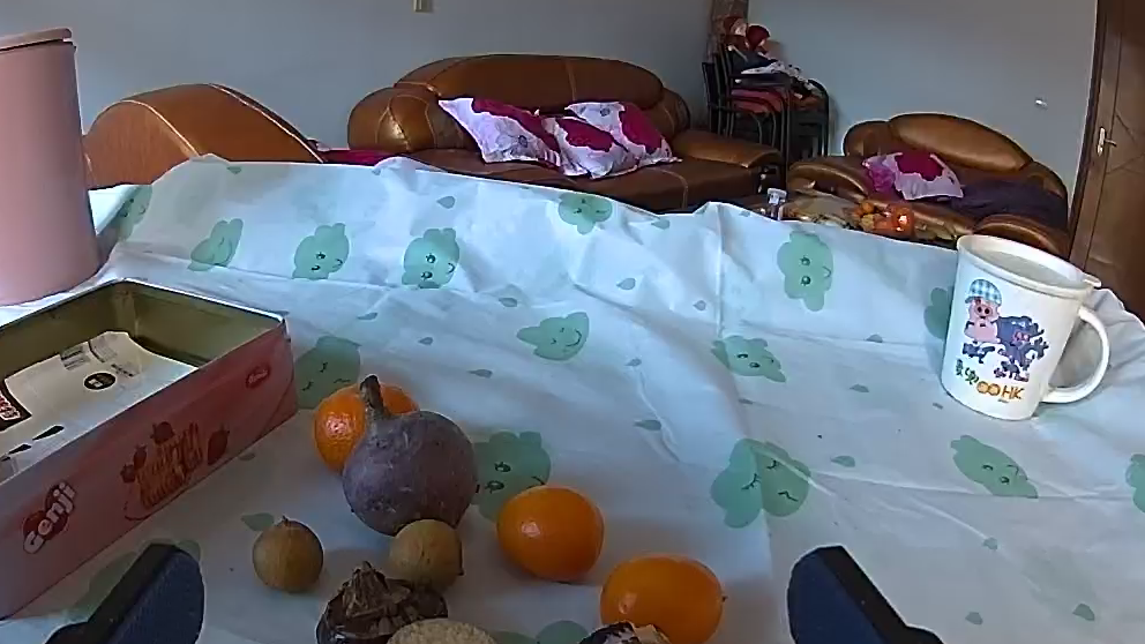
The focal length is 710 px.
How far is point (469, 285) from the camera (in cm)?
51.7
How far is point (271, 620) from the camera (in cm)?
22.3
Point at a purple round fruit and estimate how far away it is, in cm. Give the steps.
Position in the image: (408, 471)
Endpoints: (367, 527), (434, 412)
Size in the image = √((434 - 367)² + (527 - 412)²) = 133 px
Actual size ≈ 4.9 cm
Distance from the camera = focal length · actual size / size in the image = 710 · 4.9 / 133 = 26.2 cm
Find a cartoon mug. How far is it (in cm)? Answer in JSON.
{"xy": [1016, 344], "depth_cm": 34.1}
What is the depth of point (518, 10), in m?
3.261
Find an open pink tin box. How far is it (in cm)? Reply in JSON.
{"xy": [117, 477], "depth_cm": 24.8}
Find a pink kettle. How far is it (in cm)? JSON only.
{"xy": [7, 171], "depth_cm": 44.5}
